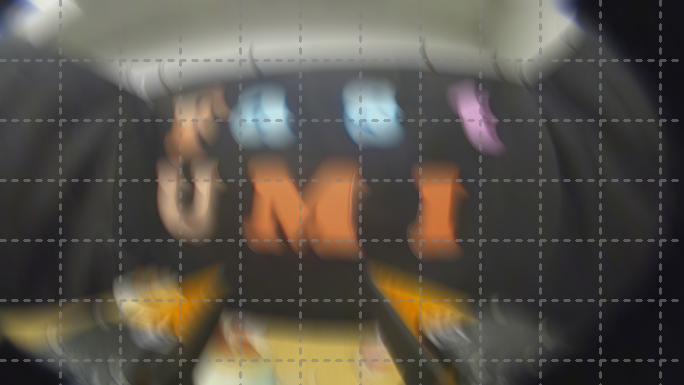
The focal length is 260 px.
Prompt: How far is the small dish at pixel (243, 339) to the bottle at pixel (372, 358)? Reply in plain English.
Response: About 15.1 inches, straight-line.

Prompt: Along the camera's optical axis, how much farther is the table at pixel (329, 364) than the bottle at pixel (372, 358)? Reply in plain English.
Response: Looks like 3.0 inches.

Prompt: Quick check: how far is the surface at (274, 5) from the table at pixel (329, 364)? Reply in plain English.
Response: Looks like 79.8 inches.

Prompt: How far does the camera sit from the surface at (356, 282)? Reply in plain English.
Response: I'd say 26.1 inches.

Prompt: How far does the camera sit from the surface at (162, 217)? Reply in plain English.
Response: Roughly 28.6 inches from the viewpoint.

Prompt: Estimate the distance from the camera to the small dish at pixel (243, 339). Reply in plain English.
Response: It's 23.5 inches away.

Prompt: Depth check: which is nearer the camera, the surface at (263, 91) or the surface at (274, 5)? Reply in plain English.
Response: The surface at (263, 91), by the look of it.

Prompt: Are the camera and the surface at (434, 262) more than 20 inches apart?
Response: yes

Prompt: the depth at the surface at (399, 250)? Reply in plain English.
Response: 26.5 inches or so.

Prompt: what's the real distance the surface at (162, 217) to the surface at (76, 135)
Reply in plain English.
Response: 21.1 inches

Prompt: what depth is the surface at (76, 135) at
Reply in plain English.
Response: Close to 21.1 inches.

